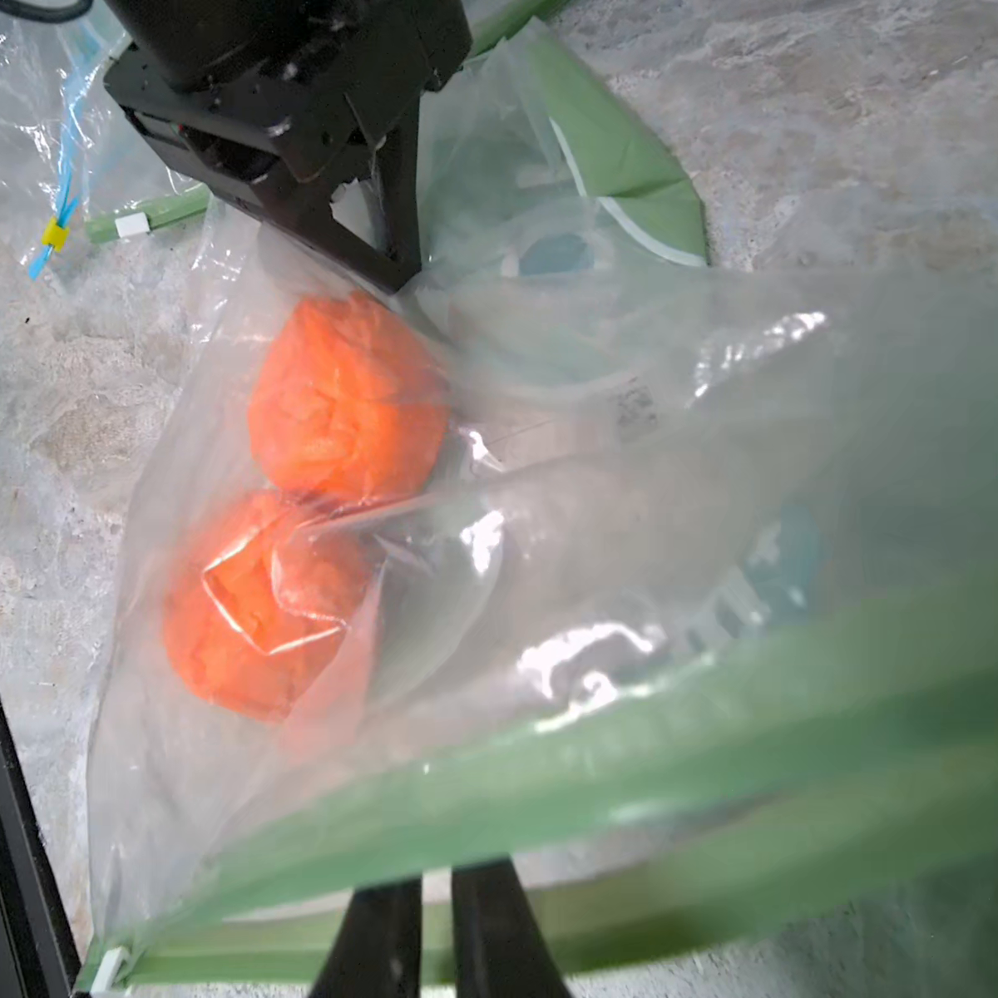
- How far away along the pointing direction is the orange at (333, 421) from the gripper fingertips (inches)? Reply in plain English.
- Still 4.3in.
- Where is the orange at (333, 421) left-right relative to the gripper fingers, and how far (inches)? Reply in plain English.
- I'd say 1.2in left.
- gripper cam: up or down to line up with the orange at (333, 421)? Reply in plain English.
- Camera frame says up.
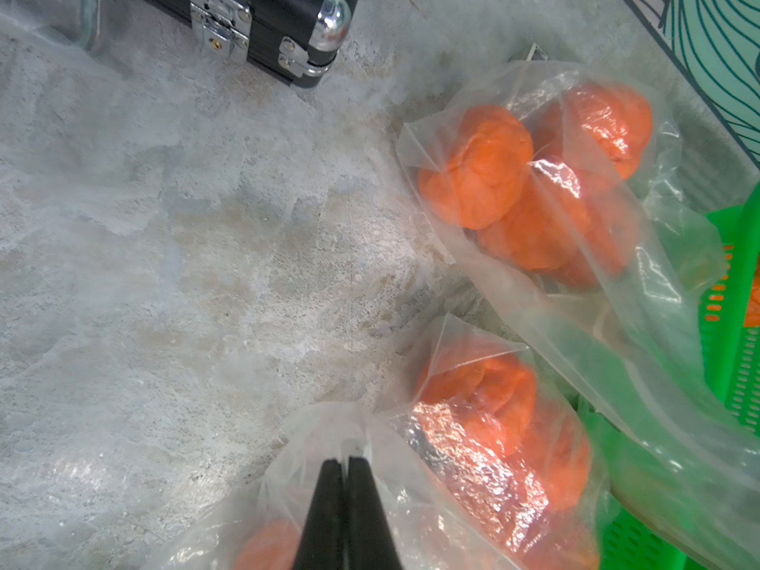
- How far away along the pointing direction is the black latched case at (278, 28) from the gripper fingertips (inches)? Reply in plain English.
- Still 4.6in.
- Where is the black latched case at (278, 28) left-right relative to the gripper fingers, and how far (inches)? Reply in plain English.
- I'd say 1.1in left.
- gripper cam: up or down to line up with the orange at (469, 193)? Reply in plain English.
- Camera frame says up.
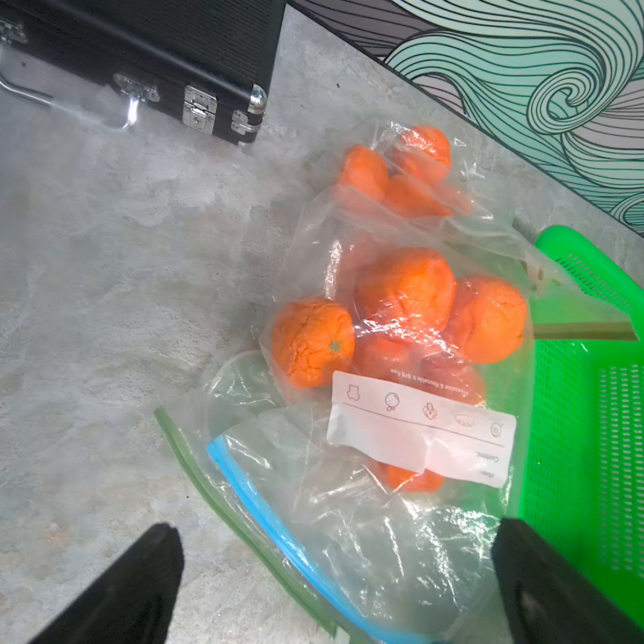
- How far away along the pointing direction is the blue zip strip at (259, 508) from the gripper fingertips (inches)? Reply in plain English.
- Still 4.0in.
- Where is the blue zip strip at (259, 508) left-right relative to the gripper fingers, and how far (inches)? Reply in plain English.
- I'd say 2.0in left.
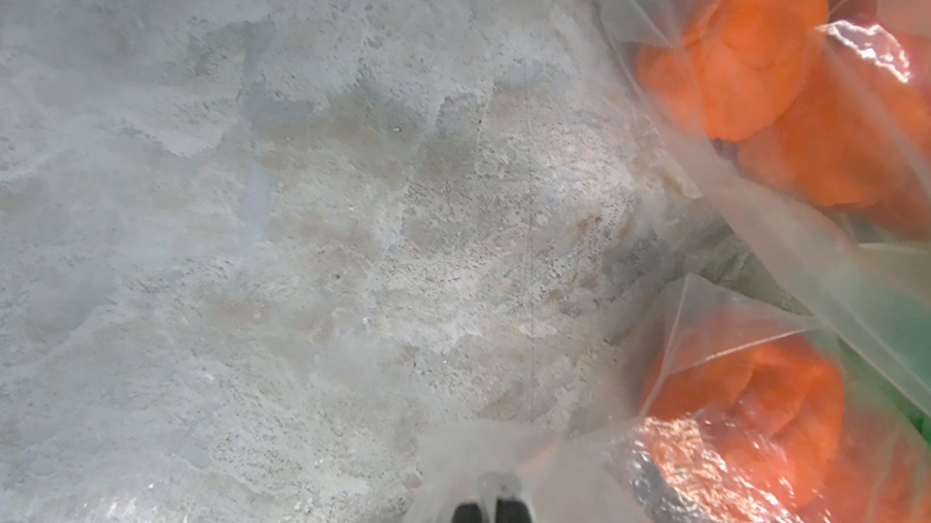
- How far away along the pointing direction is the orange at (726, 81) from the gripper fingertips (inches)? Reply in plain English.
- Still 4.7in.
- Where is the orange at (726, 81) left-right relative to the gripper fingers, and how far (inches)? Reply in plain English.
- I'd say 3.3in right.
